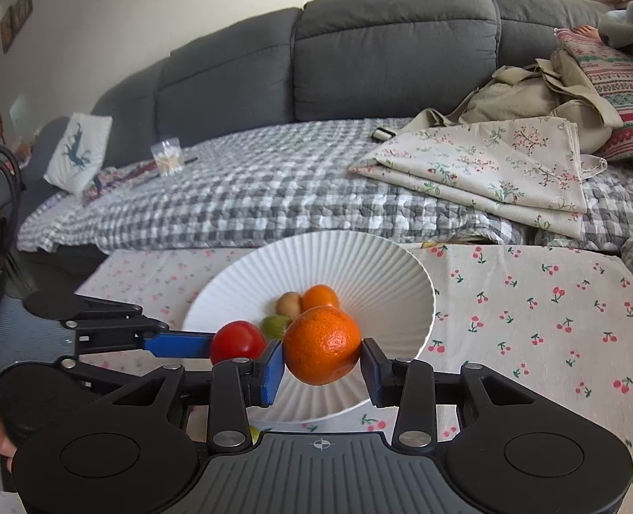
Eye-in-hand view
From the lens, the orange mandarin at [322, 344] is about 0.121m away.
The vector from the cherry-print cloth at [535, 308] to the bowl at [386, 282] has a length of 0.140m.
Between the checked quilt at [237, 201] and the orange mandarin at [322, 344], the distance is 0.362m.
